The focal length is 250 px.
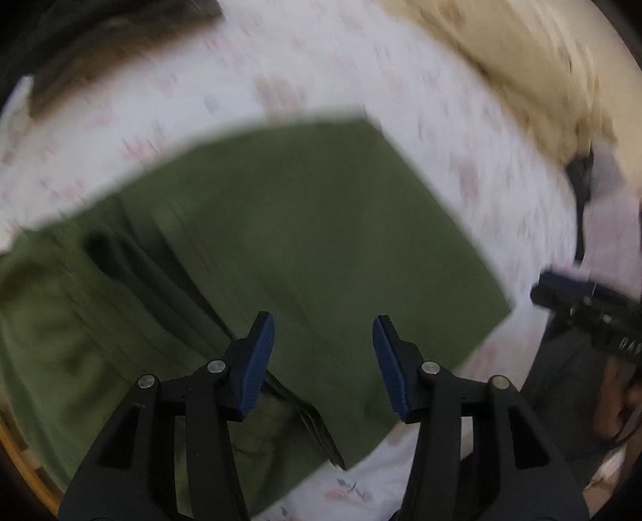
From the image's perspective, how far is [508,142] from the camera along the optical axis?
0.32 m

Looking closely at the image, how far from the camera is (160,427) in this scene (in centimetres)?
4.8

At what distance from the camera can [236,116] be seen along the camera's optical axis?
0.620 ft

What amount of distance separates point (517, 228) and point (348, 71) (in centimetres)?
31.4

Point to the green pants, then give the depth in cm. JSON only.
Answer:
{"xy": [305, 241], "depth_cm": 17.3}

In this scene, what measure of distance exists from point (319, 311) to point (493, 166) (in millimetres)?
326

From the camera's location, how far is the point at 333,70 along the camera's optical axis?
0.768ft

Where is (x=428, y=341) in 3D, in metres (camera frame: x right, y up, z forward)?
(0.088, -0.069, 0.182)

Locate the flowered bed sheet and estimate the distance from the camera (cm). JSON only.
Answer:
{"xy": [462, 132], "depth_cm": 27.1}

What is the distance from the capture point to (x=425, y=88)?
276 mm

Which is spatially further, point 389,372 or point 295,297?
point 295,297

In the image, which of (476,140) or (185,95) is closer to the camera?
(185,95)

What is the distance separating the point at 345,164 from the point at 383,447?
0.25 m

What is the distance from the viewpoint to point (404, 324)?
18.3 centimetres

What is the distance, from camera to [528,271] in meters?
0.26

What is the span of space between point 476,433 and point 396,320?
0.13m

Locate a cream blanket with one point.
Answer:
[522, 68]

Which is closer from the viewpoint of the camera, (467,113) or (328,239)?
(328,239)

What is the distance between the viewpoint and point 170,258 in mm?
143

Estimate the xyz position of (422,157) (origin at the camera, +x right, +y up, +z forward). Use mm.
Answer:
(107, 108, 232)
